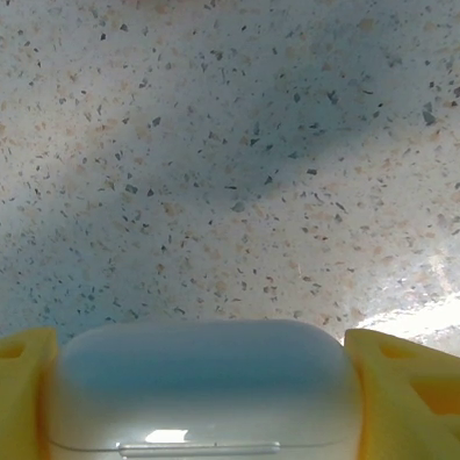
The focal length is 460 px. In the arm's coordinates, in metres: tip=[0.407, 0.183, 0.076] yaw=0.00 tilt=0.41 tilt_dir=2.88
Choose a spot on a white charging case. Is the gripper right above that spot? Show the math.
White charging case: at (230, 389)
Where the gripper would land: (203, 354)
Gap right in the image ~ 0.012 m
Gap up in the image ~ 0.011 m (as if seen from straight overhead; perspective puts the point's pixel below the landing spot)
Image right, in the arm's axes = (cos(yaw), sin(yaw)) = (cos(0.00), sin(0.00)) = (1.000, 0.000)
Image up, in the arm's axes = (-sin(yaw), cos(yaw)) = (0.000, 1.000)
Move = gap right * image right + gap up * image up = 0.012 * (1.000, 0.000) + 0.011 * (0.000, 1.000) = (0.012, 0.011) m
New position = tip + move = (0.407, 0.183) + (0.012, 0.011) = (0.419, 0.194) m
Distance to move = sqrt(0.012**2 + 0.011**2) = 0.016 m
Lined up (within 0.02 m)? 0.016 < 0.02, so yes
